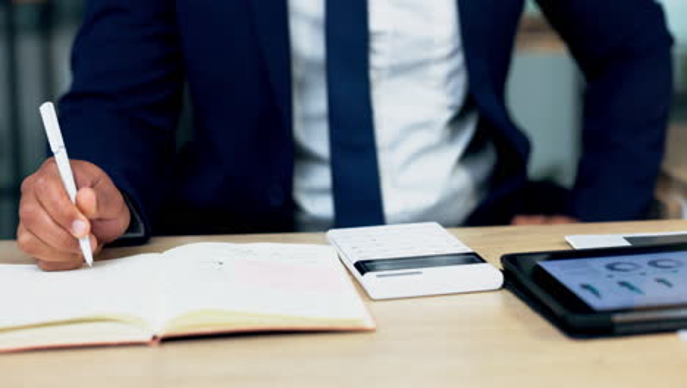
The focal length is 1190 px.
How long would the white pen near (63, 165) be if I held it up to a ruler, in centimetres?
Roughly 12.7 cm.
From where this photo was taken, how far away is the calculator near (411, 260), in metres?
Roughly 0.909 m.
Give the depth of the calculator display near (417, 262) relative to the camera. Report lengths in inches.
Roughly 35.7 in.
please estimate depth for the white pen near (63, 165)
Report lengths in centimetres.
Roughly 91.3 cm.
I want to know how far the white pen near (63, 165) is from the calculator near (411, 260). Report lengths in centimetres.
Roughly 27.7 cm.
